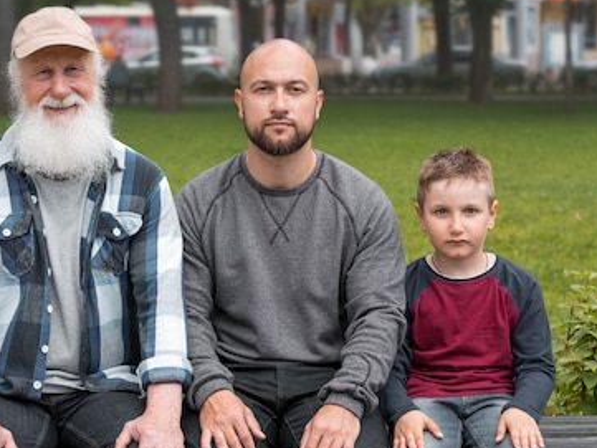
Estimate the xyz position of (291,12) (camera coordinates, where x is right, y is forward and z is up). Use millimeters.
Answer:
(-293, 73367, 9366)

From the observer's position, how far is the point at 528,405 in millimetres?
4574

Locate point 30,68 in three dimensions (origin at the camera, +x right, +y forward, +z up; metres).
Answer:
(-0.76, 4.70, 0.44)

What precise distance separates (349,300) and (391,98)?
41.6 m

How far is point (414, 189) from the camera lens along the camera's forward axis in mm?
16418

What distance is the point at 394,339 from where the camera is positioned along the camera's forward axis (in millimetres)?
4605

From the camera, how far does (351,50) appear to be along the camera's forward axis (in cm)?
7418

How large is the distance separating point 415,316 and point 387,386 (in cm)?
25

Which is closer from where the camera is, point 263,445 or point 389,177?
point 263,445

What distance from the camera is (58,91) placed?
4704 mm

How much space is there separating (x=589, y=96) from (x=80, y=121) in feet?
134

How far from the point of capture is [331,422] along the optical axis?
4.35m

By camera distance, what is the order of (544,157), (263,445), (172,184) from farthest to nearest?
(544,157), (172,184), (263,445)

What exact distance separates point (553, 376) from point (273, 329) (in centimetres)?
80

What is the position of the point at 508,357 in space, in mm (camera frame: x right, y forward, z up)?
(601, 4765, -384)

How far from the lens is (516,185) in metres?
17.1

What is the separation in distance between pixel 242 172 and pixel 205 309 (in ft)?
1.39

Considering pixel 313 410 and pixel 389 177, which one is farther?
pixel 389 177

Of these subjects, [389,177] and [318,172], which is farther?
[389,177]

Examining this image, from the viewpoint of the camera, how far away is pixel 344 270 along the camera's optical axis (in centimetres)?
475

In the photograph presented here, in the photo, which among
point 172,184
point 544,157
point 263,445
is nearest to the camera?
point 263,445

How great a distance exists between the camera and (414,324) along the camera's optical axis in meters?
4.80

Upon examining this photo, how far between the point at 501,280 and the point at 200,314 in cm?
88
